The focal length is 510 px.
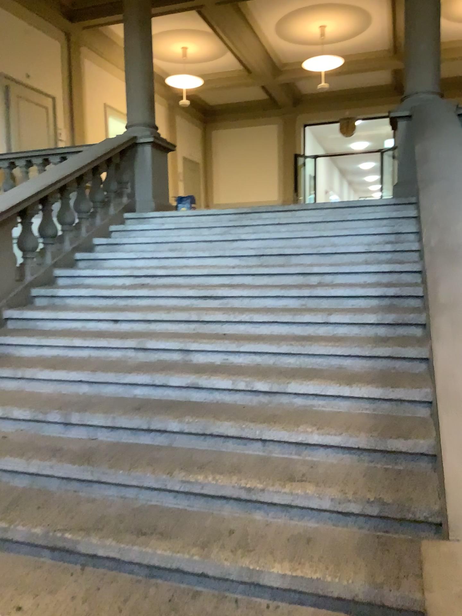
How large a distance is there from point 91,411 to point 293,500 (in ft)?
4.46

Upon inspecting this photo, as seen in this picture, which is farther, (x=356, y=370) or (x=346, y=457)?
(x=356, y=370)

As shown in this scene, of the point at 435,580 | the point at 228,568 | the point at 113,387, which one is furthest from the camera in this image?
the point at 113,387

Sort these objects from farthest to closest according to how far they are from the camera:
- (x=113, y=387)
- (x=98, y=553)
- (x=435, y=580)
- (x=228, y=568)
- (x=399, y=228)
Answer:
(x=399, y=228) → (x=113, y=387) → (x=98, y=553) → (x=228, y=568) → (x=435, y=580)

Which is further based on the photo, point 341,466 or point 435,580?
point 341,466

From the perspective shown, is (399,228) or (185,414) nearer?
(185,414)

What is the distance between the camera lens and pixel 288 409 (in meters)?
2.75

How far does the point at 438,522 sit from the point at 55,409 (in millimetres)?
2121

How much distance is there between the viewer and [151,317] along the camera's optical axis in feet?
12.6

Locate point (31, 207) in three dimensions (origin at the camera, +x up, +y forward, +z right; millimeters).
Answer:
(832, 4531, -1753)

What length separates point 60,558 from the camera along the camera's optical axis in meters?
2.19

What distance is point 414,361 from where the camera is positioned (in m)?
2.90

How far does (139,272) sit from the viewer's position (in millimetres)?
4684

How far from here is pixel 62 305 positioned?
14.0ft

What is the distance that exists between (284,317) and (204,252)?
158 centimetres

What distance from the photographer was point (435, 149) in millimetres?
3484

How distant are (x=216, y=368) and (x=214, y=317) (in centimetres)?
59

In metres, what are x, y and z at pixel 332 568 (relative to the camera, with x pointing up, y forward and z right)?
(-0.99, 1.91, 0.38)

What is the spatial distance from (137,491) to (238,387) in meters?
0.84

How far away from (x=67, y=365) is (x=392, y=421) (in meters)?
2.10

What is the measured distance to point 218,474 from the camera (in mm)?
2371

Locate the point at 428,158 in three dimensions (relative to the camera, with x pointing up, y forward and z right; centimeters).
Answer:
(98, 352, 136)

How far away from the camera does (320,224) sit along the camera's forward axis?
194 inches
